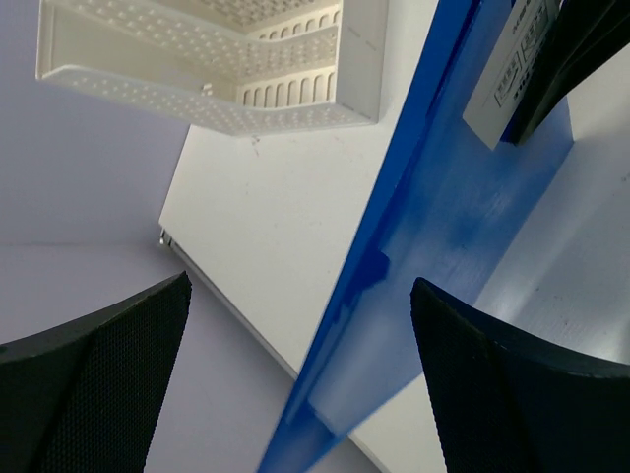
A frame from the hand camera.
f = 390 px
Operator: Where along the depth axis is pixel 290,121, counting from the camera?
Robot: Somewhere near 485 mm.
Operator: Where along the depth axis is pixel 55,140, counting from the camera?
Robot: Somewhere near 563 mm.
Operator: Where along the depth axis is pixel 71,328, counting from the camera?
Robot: Somewhere near 93 mm.
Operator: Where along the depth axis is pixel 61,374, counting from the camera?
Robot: Somewhere near 75 mm.
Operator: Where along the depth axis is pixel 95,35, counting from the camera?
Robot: Somewhere near 430 mm.
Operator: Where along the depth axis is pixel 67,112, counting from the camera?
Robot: Somewhere near 554 mm.
